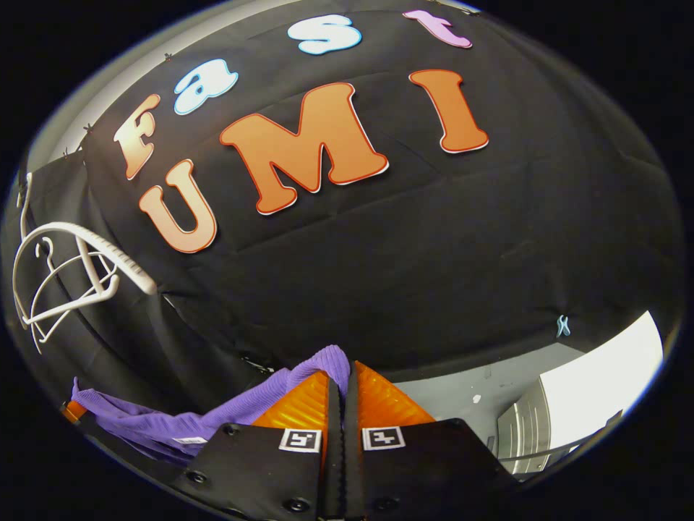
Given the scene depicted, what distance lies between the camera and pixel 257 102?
1.487ft

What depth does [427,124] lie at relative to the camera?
480 mm

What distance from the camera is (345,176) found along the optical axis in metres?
0.56

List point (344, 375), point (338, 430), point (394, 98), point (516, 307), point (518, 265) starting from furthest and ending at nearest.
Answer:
1. point (516, 307)
2. point (518, 265)
3. point (394, 98)
4. point (344, 375)
5. point (338, 430)

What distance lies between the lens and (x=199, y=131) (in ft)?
1.57

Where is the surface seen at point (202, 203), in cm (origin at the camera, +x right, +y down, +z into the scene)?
(-44.3, -20.2, 59.4)

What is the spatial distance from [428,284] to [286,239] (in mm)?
480

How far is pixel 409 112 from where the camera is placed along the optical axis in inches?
18.43

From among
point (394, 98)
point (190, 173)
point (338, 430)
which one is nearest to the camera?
point (338, 430)

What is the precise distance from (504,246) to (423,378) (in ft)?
3.00

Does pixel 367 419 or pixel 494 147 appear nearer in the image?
pixel 367 419

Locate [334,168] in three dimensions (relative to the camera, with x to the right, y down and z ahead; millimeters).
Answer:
(-30, -267, 549)

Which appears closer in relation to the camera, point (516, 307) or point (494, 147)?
point (494, 147)

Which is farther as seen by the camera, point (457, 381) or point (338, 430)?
point (457, 381)

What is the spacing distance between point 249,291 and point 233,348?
49.7 cm

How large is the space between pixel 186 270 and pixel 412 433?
96.6cm

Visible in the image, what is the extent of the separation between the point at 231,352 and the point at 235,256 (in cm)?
68.2

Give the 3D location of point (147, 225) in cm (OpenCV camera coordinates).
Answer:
(-78.0, -16.4, 64.7)

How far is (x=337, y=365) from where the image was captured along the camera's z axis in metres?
0.13

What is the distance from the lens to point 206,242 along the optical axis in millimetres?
668

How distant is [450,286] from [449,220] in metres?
0.27

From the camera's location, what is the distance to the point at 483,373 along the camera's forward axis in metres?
0.95

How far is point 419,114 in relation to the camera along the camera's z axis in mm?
468
